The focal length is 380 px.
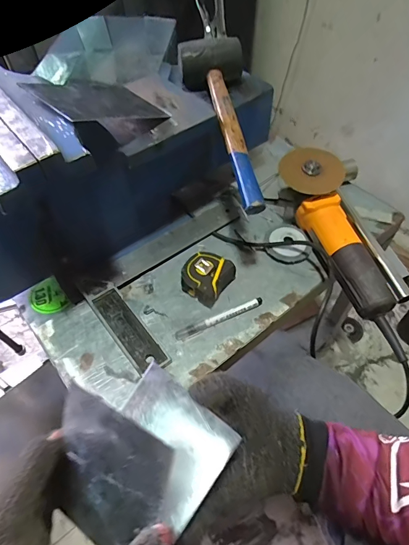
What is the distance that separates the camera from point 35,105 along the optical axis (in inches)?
16.68

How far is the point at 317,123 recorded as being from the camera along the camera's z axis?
139.0cm

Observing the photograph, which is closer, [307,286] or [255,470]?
[255,470]

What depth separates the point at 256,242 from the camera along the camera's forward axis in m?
0.631

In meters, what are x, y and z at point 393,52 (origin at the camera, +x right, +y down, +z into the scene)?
(0.549, -0.641, 1.107)

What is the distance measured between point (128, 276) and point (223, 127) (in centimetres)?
25.8

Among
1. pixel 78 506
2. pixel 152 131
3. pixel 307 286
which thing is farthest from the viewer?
pixel 307 286

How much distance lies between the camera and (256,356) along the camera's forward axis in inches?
37.22

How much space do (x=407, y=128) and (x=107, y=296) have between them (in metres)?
1.155

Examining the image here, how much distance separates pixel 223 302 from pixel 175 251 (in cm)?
12.0

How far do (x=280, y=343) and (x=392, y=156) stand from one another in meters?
0.818

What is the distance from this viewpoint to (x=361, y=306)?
0.524 metres

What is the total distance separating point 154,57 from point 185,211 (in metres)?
0.436

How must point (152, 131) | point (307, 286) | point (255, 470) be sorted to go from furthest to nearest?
point (307, 286)
point (152, 131)
point (255, 470)

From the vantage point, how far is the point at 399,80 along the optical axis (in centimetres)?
115.1

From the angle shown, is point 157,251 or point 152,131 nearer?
point 152,131

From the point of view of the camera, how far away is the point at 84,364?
0.504 metres

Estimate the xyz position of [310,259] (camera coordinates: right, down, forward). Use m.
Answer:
(0.172, -0.022, 0.616)

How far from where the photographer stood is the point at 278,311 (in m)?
0.554

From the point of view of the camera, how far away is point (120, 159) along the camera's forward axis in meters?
0.488

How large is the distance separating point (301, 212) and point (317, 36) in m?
0.879

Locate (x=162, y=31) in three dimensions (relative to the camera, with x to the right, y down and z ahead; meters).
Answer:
(-0.093, -0.528, 0.835)

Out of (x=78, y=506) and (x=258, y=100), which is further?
(x=258, y=100)
